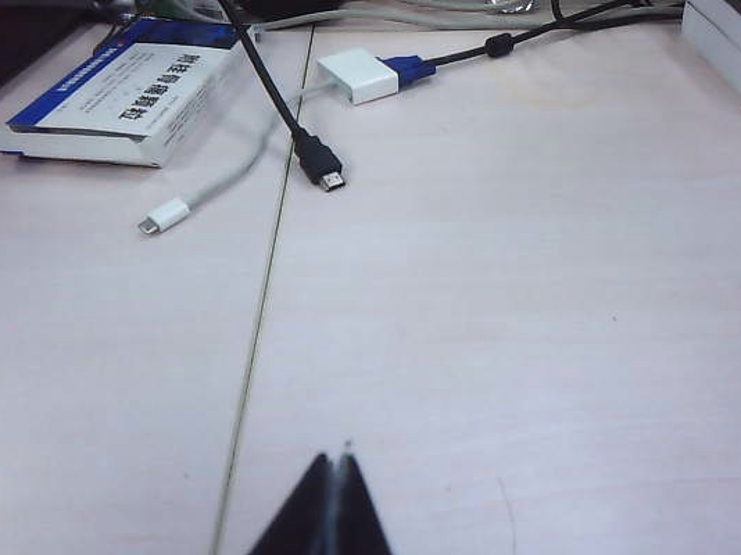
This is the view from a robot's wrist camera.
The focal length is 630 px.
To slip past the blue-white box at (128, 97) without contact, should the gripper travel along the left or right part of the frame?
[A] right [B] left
[A]
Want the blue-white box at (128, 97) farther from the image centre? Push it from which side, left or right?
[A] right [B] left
[A]
